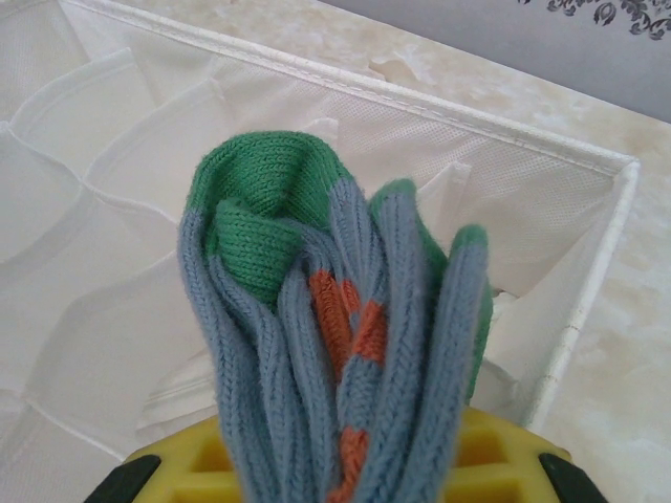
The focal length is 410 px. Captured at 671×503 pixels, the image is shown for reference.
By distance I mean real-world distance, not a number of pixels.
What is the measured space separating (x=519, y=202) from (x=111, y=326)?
21.9 cm

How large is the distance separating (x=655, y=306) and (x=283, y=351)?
0.232 metres

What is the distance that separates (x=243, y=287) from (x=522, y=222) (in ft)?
0.494

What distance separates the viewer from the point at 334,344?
0.238 ft

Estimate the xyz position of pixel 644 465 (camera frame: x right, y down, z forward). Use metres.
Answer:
(0.135, 0.092, 0.179)

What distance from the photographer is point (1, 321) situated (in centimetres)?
23.2

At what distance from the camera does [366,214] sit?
0.078 m

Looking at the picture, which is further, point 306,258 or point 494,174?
point 494,174

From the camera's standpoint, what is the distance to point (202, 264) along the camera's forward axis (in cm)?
7.7

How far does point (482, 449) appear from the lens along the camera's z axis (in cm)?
6.6

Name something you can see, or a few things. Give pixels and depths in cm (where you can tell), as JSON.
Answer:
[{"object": "rolled blue sock", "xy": [336, 346], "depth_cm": 7.2}, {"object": "white fabric box", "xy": [440, 105]}]

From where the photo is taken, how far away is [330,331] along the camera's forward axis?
0.241 feet

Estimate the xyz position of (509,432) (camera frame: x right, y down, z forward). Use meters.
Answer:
(0.029, 0.030, 0.069)

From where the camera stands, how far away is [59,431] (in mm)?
204

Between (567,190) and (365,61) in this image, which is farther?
(365,61)

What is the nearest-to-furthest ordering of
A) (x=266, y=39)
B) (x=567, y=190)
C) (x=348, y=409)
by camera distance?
1. (x=348, y=409)
2. (x=567, y=190)
3. (x=266, y=39)

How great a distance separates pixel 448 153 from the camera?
0.181 m

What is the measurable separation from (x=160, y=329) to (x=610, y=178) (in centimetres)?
22.0
